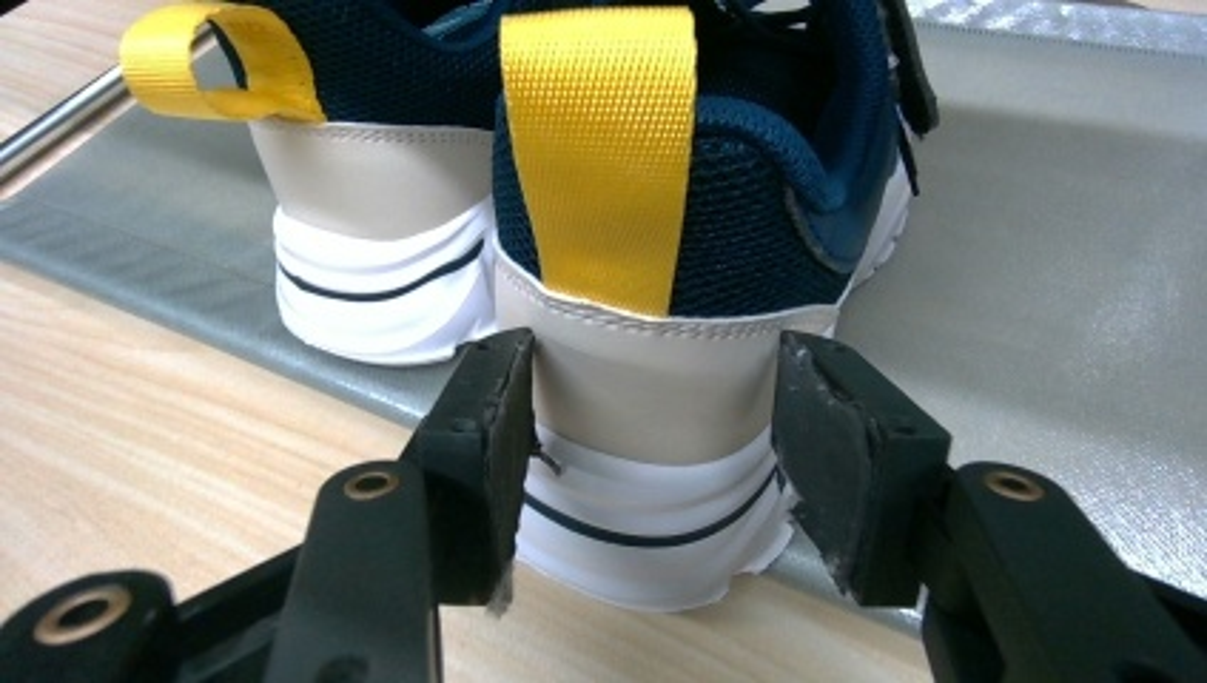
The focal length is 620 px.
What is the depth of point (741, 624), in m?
0.144
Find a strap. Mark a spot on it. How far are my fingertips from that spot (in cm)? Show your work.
Where the fingertips would meet: at (651, 377), depth ~ 11.2 cm
Strap: at (596, 64), depth ~ 8.0 cm
Forward = object depth - fingertip depth = 8.0 - 11.2 = -3.2 cm
Right of the fingertips ~ -1.0 cm
Down from the fingertips ~ -4.2 cm
Total distance = sqrt(forward**2 + right**2 + down**2) = sqrt((-3.2)**2 + (-1.0)**2 + (-4.2)**2) = 5.4 cm
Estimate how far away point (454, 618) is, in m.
0.150
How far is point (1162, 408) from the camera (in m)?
0.161
